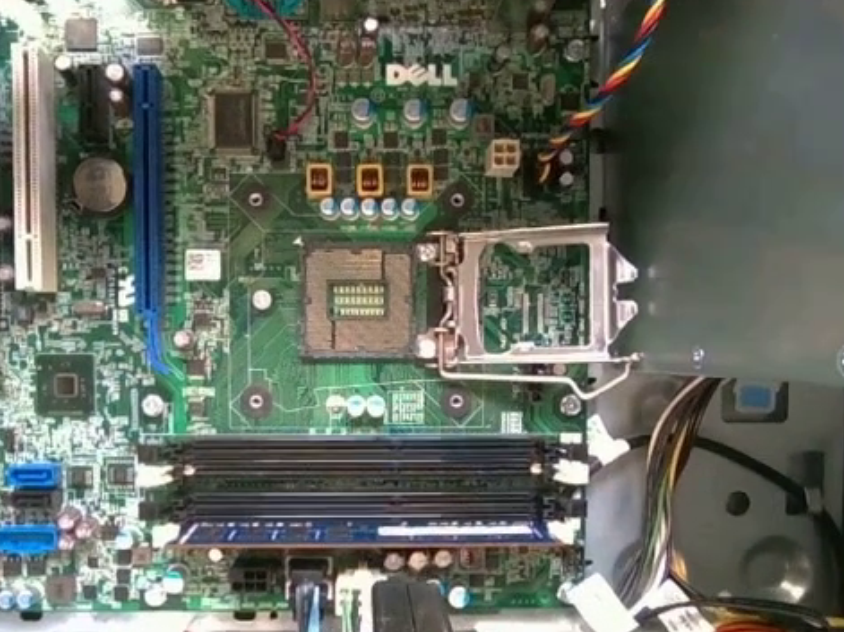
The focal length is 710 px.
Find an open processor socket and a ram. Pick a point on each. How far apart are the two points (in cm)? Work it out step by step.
Open processor socket: pixel (364, 296), depth: about 26.6 cm
Ram: pixel (357, 530), depth: about 25.3 cm
Difference across the image: about 8.5 cm
Depth difference = 26.6 - 25.3 = 1.3 cm
Straight-line distance = sqrt(difference across the image^2 + depth difference^2) = sqrt(8.5^2 + 1.3^2) = 8.6 cm
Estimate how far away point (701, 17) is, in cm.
19.7
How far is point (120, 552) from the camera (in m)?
0.270
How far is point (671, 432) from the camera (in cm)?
26.4
